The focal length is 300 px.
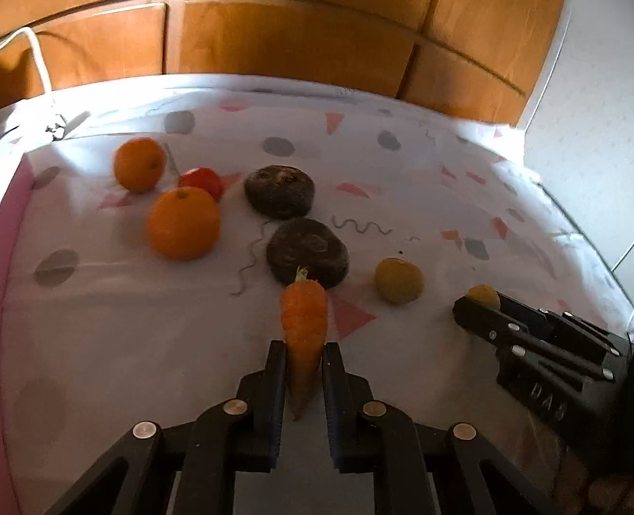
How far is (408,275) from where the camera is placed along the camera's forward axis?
157mm

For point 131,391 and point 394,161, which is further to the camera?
point 394,161

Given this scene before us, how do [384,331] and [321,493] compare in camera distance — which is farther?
[384,331]

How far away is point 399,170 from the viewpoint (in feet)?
0.974

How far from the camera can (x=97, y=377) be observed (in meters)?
0.090

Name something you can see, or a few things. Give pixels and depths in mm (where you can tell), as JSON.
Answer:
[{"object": "white wall", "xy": [617, 106]}, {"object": "red tomato", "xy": [204, 182]}, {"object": "orange carrot", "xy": [303, 322], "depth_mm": 118}]

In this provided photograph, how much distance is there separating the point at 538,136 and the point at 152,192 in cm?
80.0

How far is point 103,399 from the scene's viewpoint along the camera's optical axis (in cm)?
8.5

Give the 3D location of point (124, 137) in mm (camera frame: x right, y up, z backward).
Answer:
(-171, 111, -208)

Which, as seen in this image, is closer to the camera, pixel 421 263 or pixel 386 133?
pixel 421 263

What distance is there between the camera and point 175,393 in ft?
0.325

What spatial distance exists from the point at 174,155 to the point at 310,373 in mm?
207

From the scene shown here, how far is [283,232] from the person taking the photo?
0.513 ft

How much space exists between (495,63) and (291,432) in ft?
2.318

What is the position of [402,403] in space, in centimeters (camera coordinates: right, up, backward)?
(4.0, -6.7, -12.1)

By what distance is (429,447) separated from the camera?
0.202 feet

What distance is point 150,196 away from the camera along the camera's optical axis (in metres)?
0.176

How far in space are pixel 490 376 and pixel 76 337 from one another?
22.0cm
